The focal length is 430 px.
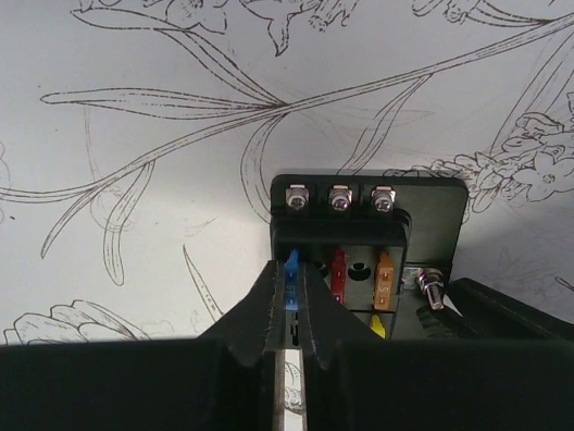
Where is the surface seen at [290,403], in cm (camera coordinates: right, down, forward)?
(0.2, 10.2, 23.0)

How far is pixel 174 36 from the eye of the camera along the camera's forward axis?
132 millimetres

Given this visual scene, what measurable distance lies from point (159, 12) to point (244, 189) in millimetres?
64

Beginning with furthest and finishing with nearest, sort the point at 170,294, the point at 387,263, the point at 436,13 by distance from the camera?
1. the point at 170,294
2. the point at 387,263
3. the point at 436,13

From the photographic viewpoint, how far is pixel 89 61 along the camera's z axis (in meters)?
0.138

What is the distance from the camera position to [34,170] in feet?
0.531

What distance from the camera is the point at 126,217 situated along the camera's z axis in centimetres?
17.1

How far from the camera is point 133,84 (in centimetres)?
14.1

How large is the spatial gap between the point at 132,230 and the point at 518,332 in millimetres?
149

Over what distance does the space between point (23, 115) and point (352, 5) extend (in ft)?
0.386

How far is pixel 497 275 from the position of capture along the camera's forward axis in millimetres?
173

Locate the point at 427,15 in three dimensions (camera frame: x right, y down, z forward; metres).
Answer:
(0.041, -0.059, 0.124)

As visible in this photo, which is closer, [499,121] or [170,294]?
[499,121]

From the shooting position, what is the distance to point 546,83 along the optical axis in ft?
0.430

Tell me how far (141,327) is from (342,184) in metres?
0.123

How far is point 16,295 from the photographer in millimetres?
199

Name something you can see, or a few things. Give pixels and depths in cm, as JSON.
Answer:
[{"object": "blue fuse", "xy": [292, 268], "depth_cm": 14.2}, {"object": "fuse box", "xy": [428, 205], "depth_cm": 15.2}]

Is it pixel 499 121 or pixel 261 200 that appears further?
pixel 261 200
